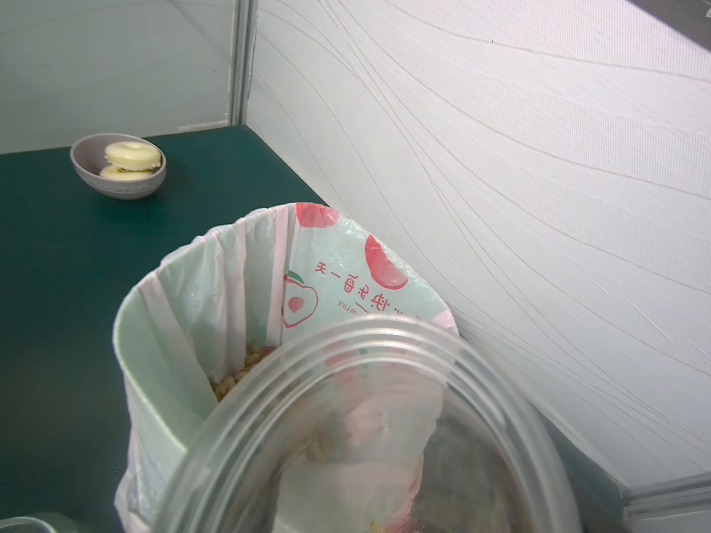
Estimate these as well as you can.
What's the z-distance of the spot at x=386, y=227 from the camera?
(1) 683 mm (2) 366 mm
1
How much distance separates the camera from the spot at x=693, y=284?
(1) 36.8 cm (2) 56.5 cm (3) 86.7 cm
1
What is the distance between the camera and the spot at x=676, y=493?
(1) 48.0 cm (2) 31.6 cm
1
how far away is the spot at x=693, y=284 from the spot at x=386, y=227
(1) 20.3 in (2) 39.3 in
1
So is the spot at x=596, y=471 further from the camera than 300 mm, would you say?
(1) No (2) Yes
2
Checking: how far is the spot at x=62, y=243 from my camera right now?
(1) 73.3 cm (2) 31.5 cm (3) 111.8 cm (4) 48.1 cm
4
